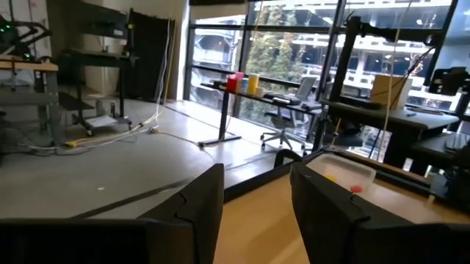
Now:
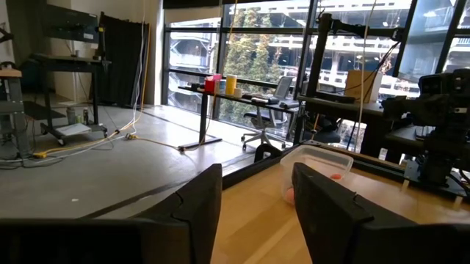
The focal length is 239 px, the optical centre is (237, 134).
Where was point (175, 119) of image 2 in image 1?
[196, 114]
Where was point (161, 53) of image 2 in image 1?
[185, 50]
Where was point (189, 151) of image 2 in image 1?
[208, 147]
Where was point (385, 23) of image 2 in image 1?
[419, 21]
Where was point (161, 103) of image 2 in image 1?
[183, 98]
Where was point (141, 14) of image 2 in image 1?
[168, 10]
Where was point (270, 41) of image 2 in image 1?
[294, 38]
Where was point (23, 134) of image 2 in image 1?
[56, 124]
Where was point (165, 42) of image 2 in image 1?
[190, 39]
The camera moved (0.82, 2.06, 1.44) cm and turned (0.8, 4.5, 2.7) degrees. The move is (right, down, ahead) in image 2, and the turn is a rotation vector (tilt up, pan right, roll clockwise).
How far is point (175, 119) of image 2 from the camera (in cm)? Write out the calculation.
Match in image 1: (196, 114)
Lens distortion: small
Corrected for the turn = (196, 114) rotated by (-0.8, -4.5, -2.7) degrees = (176, 119)
Shift in x = 176 - 175 = 1 px, too small to triangulate
Estimated depth ≈ 416.6 cm
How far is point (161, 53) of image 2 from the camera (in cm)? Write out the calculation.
Match in image 1: (185, 50)
Lens distortion: small
Corrected for the turn = (185, 50) rotated by (-0.8, -4.5, -2.7) degrees = (161, 55)
Shift in y = 55 - 53 = 2 px, too small to triangulate
Estimated depth ≈ 464.7 cm
